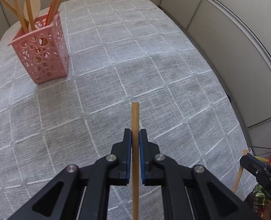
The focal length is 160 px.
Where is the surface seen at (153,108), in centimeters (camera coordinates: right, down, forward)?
(2.7, -0.3, 19.2)

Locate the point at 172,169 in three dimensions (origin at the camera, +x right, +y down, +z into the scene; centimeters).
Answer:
(2.0, 3.3, 6.3)

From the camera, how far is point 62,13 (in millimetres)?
251

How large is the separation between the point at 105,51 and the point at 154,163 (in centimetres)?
21.7

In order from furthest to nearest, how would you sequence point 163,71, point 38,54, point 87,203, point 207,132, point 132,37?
point 132,37
point 163,71
point 207,132
point 38,54
point 87,203

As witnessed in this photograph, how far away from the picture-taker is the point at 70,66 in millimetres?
196

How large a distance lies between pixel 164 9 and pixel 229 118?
0.957 m

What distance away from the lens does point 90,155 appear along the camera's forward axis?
0.507 feet

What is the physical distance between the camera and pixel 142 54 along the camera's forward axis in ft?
0.735

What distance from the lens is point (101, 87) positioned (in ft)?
0.620

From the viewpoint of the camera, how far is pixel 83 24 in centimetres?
24.3

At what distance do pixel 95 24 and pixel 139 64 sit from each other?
16.3 centimetres

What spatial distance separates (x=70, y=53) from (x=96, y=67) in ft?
0.236

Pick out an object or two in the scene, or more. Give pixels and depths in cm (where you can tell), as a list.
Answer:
- pale wooden spoon [33,6]
- wooden stick [135,157]: 10.7 cm
- pink holder [42,53]: 12.8 cm

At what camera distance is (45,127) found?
15.3 centimetres

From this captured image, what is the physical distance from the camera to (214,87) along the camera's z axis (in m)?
0.228

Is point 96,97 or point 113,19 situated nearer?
point 96,97

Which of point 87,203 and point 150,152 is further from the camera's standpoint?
point 150,152
